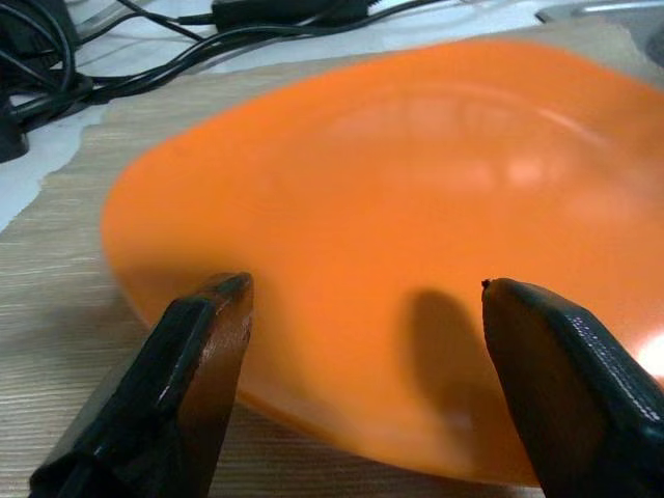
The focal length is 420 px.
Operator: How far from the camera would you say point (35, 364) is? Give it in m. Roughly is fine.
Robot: 0.13 meters
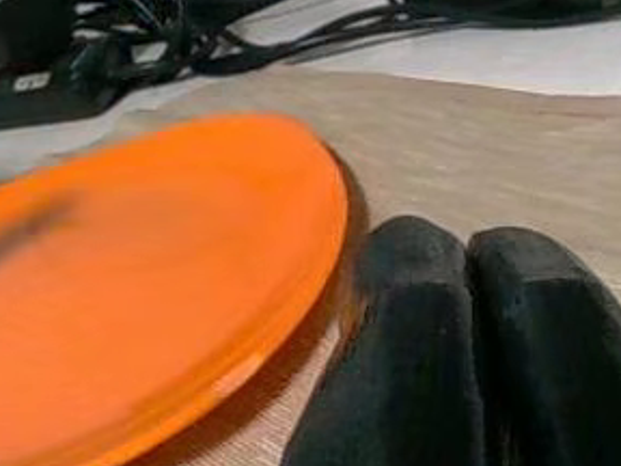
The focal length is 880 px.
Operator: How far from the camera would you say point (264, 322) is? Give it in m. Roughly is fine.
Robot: 0.23 meters
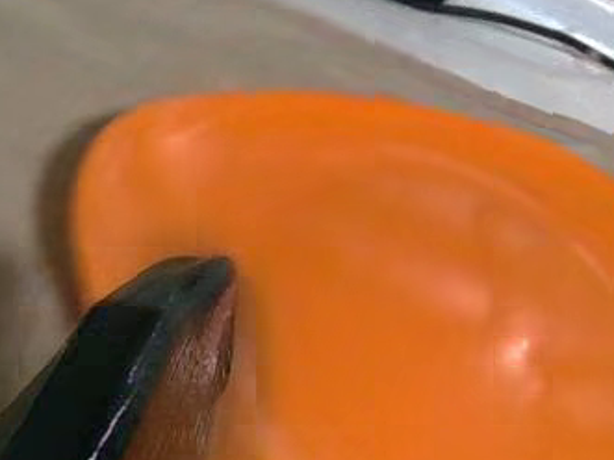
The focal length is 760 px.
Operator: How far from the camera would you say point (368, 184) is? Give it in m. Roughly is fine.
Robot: 0.26 meters
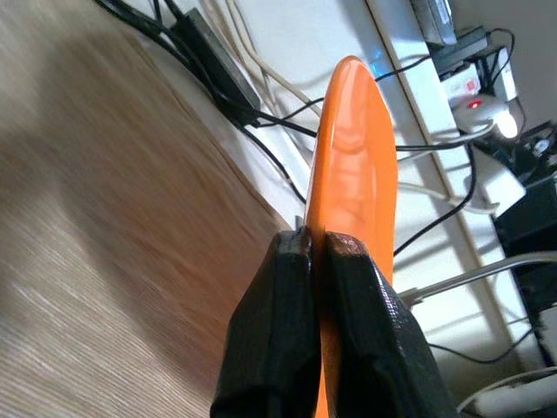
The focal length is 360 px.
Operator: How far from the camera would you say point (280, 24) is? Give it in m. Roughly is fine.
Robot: 0.42 meters
